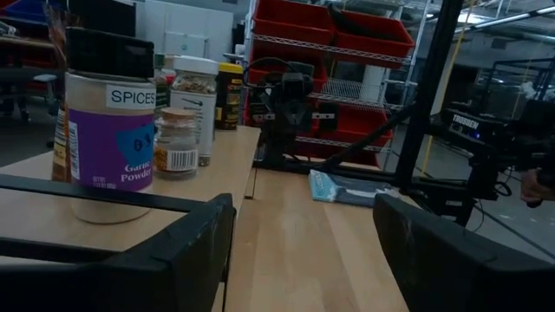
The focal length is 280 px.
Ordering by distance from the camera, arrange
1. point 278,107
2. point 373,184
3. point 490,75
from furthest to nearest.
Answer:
point 490,75 > point 373,184 > point 278,107

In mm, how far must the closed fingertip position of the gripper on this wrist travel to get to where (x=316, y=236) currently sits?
386

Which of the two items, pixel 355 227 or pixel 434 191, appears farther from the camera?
pixel 434 191

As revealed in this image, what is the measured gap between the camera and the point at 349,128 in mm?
2076

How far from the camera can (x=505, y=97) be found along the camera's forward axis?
444.6 centimetres

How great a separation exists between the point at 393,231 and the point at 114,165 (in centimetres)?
15.2

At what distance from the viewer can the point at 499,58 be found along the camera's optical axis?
4.525m

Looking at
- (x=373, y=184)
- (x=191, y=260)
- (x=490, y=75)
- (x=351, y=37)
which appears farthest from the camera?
(x=490, y=75)

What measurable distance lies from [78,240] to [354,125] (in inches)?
80.33

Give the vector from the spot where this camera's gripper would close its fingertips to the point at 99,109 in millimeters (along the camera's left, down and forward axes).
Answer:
(107, -46, 41)

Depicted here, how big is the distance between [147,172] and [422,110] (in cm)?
72.0

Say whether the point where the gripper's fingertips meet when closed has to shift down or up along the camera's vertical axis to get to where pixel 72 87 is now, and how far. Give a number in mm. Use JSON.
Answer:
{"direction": "up", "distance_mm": 57}

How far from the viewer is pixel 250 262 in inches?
15.12

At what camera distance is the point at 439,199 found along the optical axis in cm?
78.8

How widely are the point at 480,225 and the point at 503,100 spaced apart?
9.889 feet

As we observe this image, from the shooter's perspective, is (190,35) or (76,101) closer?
(76,101)

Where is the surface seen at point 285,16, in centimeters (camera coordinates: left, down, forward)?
(-4.0, -95.8, 188.8)

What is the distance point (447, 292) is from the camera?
0.067 meters

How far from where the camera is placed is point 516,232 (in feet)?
8.247

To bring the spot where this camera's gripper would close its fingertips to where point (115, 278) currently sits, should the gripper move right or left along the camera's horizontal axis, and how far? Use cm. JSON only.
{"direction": "left", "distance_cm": 3.5}

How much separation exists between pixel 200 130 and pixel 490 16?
5815 millimetres

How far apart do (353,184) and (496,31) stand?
5.411m

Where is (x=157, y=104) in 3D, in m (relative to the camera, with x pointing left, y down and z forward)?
(0.136, -0.060, 0.311)

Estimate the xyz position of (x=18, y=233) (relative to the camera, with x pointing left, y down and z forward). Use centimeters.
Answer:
(14.6, 4.2, 15.5)

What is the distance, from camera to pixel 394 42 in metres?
1.790

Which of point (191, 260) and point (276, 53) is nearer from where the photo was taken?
point (191, 260)

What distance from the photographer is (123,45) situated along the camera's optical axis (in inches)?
5.94
